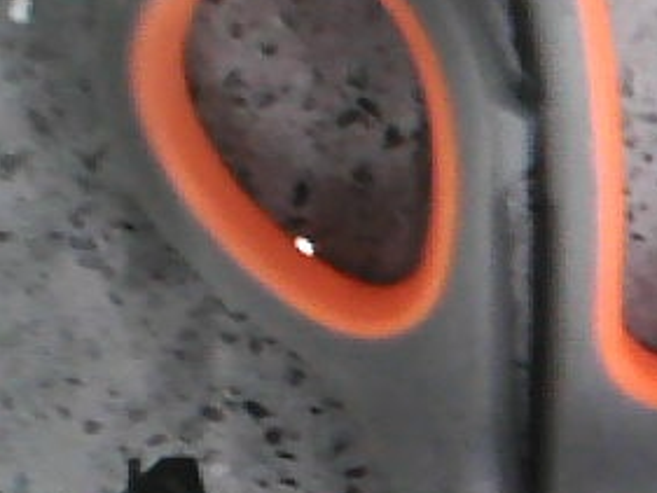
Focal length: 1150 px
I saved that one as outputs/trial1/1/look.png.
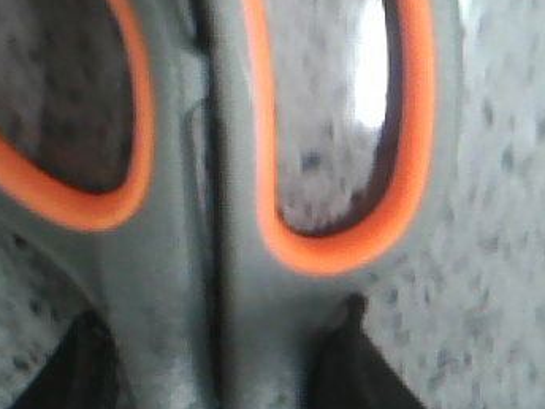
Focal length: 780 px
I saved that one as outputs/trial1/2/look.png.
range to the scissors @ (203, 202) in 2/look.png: 10.9 centimeters
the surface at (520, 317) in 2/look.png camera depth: 12.6 centimeters
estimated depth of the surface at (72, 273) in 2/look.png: 11.1 centimeters
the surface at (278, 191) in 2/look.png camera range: 11.8 centimeters
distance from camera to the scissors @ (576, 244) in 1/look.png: 11.5 centimeters
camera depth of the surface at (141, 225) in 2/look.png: 10.5 centimeters
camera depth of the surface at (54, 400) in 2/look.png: 8.7 centimeters
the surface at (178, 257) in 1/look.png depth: 13.5 centimeters
